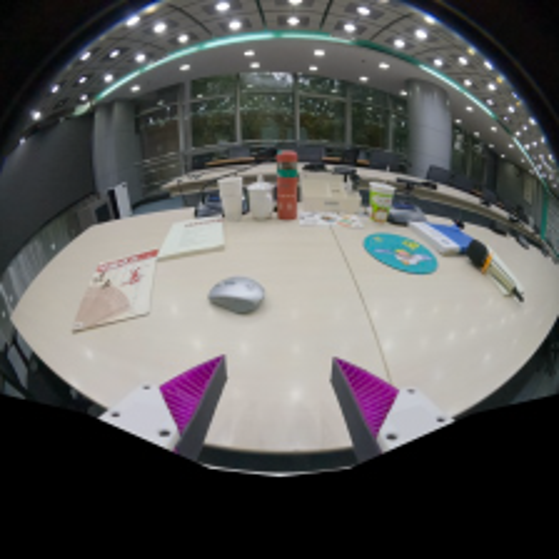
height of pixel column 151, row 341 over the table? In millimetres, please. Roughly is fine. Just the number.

0

